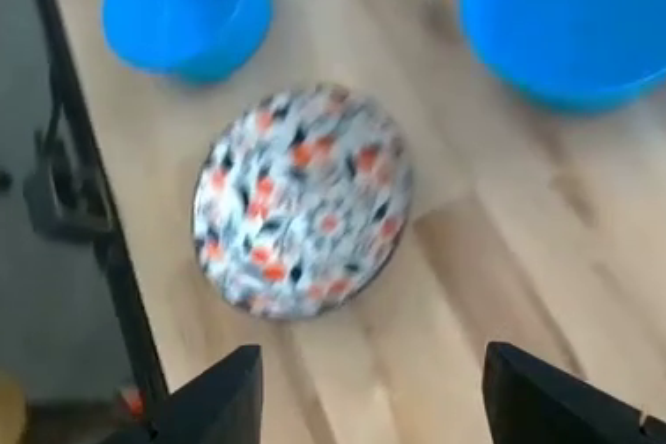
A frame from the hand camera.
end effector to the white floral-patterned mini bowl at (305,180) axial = 21.7 centimetres
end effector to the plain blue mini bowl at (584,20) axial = 23.1 centimetres
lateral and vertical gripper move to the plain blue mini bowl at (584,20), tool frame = Right: 12.5 centimetres, up: 7.5 centimetres
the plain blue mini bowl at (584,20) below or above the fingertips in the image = Above
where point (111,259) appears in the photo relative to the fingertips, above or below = Above
